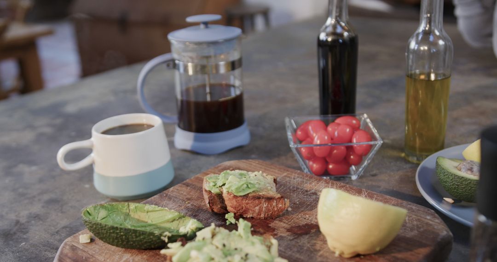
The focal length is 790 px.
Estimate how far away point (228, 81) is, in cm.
97.0
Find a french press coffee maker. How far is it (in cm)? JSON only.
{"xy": [204, 87], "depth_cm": 95.9}
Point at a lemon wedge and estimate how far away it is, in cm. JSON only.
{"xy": [356, 223], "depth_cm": 68.1}
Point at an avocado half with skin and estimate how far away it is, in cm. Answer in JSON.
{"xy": [138, 224], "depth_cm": 73.8}
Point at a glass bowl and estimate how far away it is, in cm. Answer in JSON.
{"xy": [328, 119], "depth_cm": 91.8}
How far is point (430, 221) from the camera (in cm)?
73.7
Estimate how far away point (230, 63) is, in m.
0.945
